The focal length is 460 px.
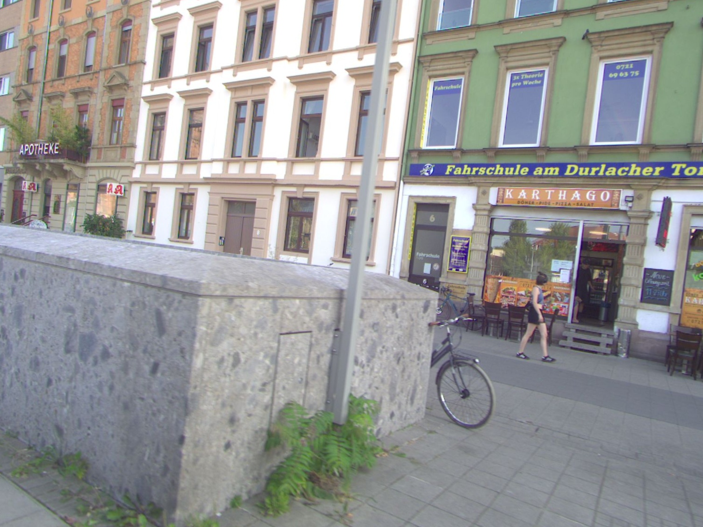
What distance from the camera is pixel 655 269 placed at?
10.6 m

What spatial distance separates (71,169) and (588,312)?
79.9 feet

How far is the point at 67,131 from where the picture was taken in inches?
918

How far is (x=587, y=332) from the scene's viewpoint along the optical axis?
11164mm

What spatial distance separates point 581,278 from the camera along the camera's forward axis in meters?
13.3

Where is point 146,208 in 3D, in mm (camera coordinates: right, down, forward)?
(-9443, -2437, 21634)

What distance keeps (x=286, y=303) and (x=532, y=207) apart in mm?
11005

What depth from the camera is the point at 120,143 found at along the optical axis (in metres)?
22.5

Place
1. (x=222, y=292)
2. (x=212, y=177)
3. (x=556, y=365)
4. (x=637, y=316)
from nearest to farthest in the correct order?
(x=222, y=292), (x=556, y=365), (x=637, y=316), (x=212, y=177)

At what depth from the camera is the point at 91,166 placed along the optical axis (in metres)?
23.4

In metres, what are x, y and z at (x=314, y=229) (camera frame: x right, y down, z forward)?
(-1.28, -1.14, 16.01)

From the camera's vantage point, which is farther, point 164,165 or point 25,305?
point 164,165

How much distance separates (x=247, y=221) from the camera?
1810cm

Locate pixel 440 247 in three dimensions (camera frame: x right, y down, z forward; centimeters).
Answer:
(267, -46, 1379)

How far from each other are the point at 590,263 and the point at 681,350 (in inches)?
156

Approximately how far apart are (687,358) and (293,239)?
1245cm

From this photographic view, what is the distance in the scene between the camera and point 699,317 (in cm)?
1028

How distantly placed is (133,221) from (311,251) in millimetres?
10511

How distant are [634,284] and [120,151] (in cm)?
2194

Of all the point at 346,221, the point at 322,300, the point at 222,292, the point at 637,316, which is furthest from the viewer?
the point at 346,221

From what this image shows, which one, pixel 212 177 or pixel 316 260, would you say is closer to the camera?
pixel 316 260

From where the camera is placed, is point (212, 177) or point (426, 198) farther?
point (212, 177)

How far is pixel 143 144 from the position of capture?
2171cm
